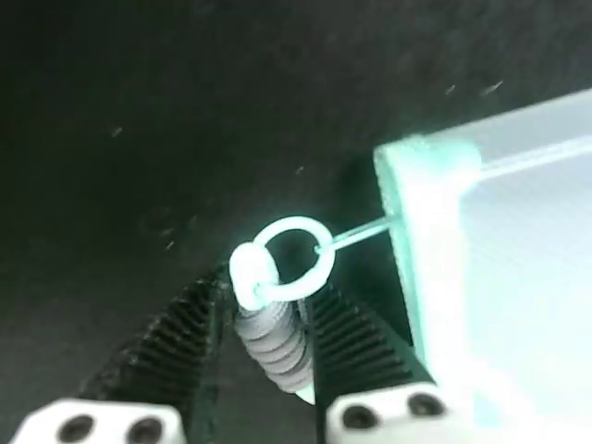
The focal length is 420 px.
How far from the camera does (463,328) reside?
0.466 ft

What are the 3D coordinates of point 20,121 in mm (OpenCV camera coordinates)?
(-72, -26, 113)

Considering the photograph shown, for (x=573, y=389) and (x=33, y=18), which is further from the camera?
(x=573, y=389)

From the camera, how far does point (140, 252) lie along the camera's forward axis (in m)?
0.130

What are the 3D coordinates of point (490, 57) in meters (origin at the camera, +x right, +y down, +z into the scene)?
(0.048, -0.038, 0.101)

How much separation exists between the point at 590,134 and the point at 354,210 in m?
0.064

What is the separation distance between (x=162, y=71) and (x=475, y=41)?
7.6 centimetres

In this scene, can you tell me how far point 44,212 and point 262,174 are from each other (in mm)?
66

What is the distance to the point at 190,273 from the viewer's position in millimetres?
133

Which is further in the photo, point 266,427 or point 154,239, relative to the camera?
point 266,427

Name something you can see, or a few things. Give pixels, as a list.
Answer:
- pouch (426, 185)

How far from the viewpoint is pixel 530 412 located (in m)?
0.160

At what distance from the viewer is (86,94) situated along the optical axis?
10.9cm

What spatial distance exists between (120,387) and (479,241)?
0.340 ft

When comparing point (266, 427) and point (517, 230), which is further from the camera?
point (266, 427)

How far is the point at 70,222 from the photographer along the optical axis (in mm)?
126

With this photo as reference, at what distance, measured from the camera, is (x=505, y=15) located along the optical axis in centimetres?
9.7

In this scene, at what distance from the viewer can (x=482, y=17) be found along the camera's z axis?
97mm
